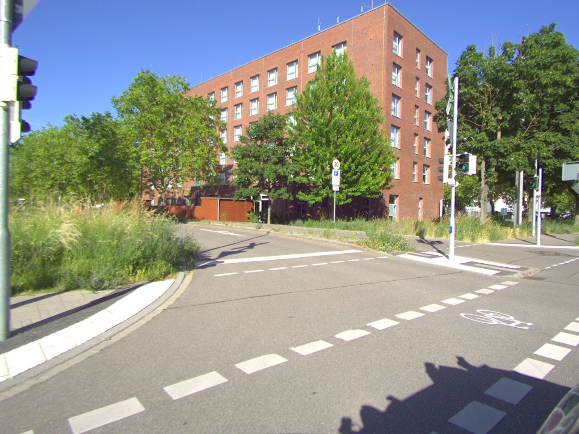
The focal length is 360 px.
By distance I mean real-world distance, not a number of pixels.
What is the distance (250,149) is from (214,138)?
8996 mm

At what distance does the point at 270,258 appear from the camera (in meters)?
9.62

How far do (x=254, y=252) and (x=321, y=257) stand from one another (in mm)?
1992

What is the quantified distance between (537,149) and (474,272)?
497 inches

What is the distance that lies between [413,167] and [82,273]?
37.1 metres

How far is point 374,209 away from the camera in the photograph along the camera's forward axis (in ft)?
115

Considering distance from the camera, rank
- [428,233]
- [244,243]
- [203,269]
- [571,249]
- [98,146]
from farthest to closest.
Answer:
[98,146] > [428,233] > [571,249] > [244,243] > [203,269]

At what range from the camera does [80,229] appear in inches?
326

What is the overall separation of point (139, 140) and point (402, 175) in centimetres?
2708

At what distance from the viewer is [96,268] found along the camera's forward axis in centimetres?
634

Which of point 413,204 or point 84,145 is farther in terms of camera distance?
point 84,145

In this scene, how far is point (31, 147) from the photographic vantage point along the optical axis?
159 feet

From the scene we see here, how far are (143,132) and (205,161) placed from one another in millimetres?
7750

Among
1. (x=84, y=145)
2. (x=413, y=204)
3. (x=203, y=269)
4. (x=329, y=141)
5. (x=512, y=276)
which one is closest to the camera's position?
(x=203, y=269)

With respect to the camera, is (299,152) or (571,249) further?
(299,152)

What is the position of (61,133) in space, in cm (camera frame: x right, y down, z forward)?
(-2870, -1006, 4539)

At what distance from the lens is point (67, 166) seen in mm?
43948

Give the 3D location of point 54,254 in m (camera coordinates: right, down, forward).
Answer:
(-4.59, 0.71, 7.08)

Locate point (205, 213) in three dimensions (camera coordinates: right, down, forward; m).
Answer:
(-7.64, -0.34, 32.85)

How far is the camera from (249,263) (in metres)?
8.67

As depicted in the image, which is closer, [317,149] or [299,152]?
[317,149]

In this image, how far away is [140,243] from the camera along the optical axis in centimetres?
735

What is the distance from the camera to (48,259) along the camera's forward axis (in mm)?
6985
